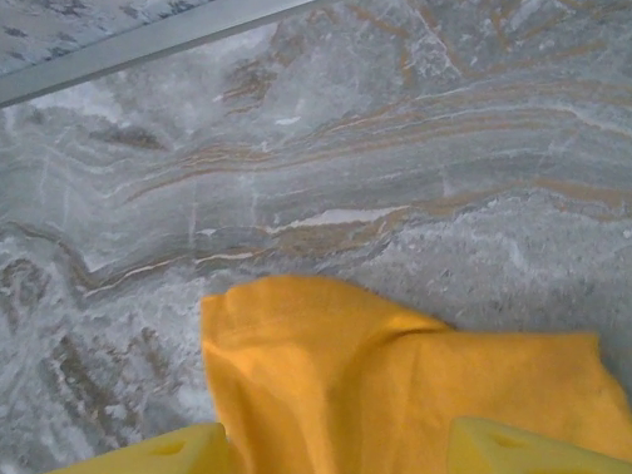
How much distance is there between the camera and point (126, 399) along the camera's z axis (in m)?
0.268

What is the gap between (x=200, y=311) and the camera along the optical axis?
253 millimetres

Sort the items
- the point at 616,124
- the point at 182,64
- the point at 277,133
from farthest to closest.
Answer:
the point at 182,64 > the point at 277,133 > the point at 616,124

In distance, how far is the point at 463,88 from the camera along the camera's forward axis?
0.681ft

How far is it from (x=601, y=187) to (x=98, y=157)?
0.901 feet

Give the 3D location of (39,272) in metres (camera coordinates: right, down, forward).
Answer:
(-0.177, 0.023, 0.317)

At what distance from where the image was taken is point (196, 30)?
0.940ft

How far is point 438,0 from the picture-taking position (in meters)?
0.219

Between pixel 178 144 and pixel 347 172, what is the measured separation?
10.7 centimetres

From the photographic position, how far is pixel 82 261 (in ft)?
0.985

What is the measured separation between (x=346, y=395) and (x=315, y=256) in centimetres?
6.5

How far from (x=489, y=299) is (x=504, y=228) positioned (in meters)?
0.028

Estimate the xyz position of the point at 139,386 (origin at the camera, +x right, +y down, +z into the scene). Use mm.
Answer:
(-95, 81, 264)

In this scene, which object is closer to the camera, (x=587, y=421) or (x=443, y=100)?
(x=587, y=421)

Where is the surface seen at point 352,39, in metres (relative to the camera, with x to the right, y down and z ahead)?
(0.018, -0.094, 0.237)

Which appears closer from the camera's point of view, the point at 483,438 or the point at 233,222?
the point at 483,438

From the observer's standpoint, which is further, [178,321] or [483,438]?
[178,321]

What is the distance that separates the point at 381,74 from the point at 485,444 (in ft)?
0.609

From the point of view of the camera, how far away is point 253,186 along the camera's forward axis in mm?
250

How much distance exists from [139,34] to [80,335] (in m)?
0.187

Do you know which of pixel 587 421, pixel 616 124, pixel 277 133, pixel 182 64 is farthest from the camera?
pixel 182 64

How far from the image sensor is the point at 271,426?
0.218 m

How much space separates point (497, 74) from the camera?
0.202 m
